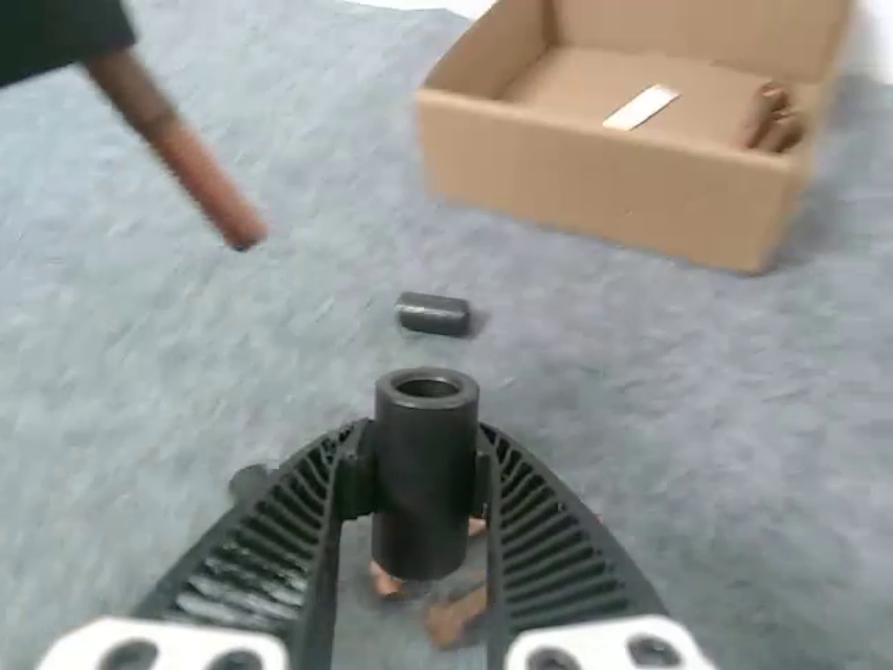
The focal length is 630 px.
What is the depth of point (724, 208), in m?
0.28
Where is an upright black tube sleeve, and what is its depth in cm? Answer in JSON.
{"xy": [422, 466], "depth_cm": 12.0}
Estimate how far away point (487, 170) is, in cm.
33.6
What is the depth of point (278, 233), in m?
0.37
